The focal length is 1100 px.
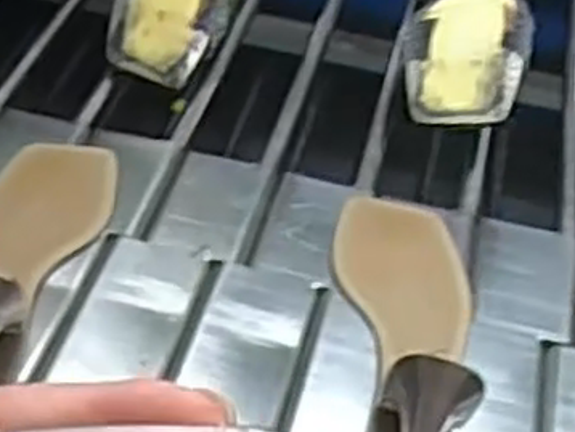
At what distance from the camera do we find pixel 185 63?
76.4 centimetres

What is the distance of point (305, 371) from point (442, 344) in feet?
0.257

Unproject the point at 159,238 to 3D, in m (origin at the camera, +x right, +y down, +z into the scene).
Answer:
(-0.076, 0.013, 0.653)

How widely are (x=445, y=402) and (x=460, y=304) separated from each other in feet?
0.428

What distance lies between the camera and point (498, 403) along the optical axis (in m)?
0.589

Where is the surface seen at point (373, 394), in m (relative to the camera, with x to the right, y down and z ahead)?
(0.045, 0.094, 0.585)

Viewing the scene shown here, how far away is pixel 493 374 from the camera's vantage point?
0.605 meters

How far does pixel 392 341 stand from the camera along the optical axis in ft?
2.005

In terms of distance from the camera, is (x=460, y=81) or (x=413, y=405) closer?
(x=413, y=405)

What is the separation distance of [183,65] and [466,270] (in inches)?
9.65

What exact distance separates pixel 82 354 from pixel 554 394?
0.826ft

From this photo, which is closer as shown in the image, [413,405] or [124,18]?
[413,405]

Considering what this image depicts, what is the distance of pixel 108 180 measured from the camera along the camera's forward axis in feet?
2.230

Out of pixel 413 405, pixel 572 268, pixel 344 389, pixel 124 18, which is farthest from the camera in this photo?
pixel 124 18

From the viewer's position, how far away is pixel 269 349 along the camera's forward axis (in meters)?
0.598

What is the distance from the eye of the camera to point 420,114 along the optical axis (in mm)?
745

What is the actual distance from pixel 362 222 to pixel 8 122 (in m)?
0.247

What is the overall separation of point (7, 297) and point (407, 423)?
0.199 meters

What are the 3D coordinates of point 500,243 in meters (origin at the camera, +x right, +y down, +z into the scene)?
(0.129, 0.017, 0.692)

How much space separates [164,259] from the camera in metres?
0.641

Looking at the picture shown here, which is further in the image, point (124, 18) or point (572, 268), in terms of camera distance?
point (124, 18)

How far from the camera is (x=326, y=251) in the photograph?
661mm

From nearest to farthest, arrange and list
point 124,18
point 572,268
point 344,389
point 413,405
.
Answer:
point 413,405
point 344,389
point 572,268
point 124,18
